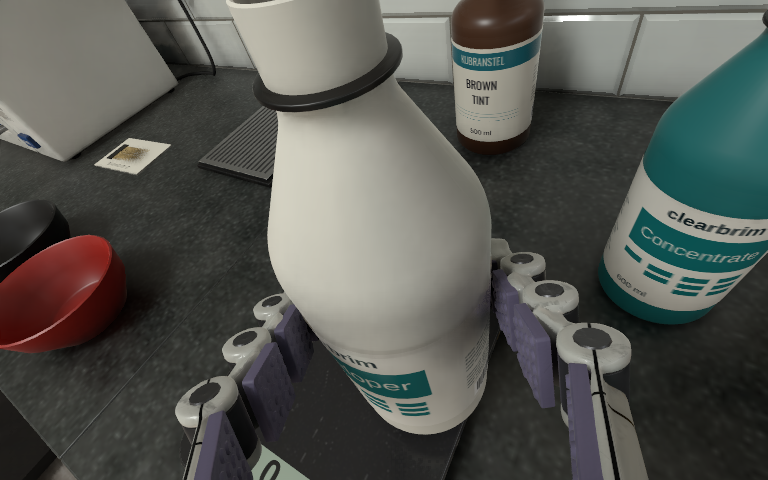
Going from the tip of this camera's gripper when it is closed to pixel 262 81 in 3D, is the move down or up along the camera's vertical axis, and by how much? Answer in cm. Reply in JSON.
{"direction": "up", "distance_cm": 5.7}

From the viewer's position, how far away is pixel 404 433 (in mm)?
222

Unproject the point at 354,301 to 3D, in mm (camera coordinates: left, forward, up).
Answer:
(7, 91, -15)

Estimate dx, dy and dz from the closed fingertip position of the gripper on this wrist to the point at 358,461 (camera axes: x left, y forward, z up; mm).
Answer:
(21, 70, -110)

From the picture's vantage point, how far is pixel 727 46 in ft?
1.109

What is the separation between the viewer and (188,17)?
2.075 feet

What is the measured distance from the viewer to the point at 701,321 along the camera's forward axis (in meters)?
0.246

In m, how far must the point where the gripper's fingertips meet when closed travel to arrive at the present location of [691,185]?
0.149

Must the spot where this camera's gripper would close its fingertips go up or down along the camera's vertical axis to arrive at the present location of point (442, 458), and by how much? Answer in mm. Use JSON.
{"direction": "down", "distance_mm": 104}

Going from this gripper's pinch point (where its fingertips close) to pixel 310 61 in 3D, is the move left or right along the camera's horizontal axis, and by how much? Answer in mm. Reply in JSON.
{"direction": "left", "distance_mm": 19}

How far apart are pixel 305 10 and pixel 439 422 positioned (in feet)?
0.565

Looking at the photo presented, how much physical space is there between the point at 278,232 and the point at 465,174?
0.053 meters

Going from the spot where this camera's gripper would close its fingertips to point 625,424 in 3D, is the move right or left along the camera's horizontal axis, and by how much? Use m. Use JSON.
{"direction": "right", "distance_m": 0.040}

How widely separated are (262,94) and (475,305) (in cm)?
8.4

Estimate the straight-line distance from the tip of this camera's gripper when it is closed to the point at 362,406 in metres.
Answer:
0.126

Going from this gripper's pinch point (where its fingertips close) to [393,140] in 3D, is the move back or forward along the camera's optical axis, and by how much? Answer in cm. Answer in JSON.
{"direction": "back", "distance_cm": 6.8}

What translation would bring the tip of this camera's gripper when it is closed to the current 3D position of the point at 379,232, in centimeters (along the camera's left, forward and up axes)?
(0.7, -6.4, 2.4)

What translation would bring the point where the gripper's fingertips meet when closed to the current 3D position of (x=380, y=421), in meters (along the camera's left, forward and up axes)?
(0.008, 0.082, -0.092)

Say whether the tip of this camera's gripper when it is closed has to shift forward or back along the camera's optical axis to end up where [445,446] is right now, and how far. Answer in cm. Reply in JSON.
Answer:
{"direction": "forward", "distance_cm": 6.6}

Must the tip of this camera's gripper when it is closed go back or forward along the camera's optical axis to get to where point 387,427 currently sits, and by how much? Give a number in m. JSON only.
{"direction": "forward", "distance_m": 0.079}
